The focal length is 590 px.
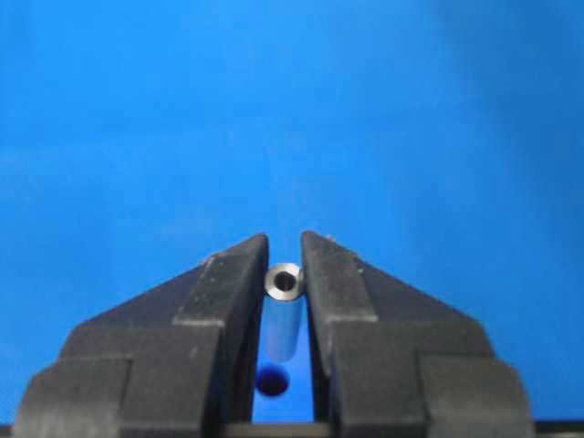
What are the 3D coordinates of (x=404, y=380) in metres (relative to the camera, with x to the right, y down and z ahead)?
(0.016, 0.021, 0.080)

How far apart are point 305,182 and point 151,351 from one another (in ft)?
0.76

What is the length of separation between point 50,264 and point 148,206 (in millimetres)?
55

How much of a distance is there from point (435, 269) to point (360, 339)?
0.668 feet

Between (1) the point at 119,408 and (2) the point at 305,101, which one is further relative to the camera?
(2) the point at 305,101

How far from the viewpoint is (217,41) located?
37.2cm

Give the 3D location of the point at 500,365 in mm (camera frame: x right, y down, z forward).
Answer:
(29, 19, 82)

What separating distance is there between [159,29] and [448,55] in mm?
183

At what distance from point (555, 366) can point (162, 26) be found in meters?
0.30

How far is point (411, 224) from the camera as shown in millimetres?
301

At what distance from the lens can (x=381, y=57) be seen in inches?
14.36

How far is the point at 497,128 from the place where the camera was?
1.099 feet

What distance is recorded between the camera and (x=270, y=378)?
216mm

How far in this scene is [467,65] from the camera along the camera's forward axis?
0.36m

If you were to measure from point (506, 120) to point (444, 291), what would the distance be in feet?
0.39

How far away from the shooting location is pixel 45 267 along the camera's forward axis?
28.7 centimetres

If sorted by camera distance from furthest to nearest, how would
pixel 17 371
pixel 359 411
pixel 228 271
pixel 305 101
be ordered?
pixel 305 101 > pixel 17 371 > pixel 228 271 > pixel 359 411

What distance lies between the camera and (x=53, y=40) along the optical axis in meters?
0.37

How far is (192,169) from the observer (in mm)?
319

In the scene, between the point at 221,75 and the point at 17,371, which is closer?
the point at 17,371

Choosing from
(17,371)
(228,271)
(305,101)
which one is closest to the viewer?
(228,271)

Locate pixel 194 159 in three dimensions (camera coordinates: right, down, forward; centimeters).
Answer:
(-5.1, -3.7, 32.3)
